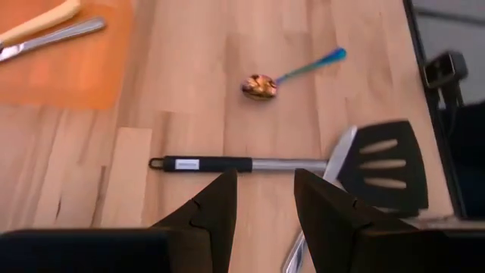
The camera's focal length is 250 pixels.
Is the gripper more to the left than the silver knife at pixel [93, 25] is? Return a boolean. False
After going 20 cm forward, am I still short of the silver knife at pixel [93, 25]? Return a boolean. True
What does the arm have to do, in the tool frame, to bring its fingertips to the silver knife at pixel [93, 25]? Left: 22.3 cm, up: 8.9 cm, forward: 27.8 cm
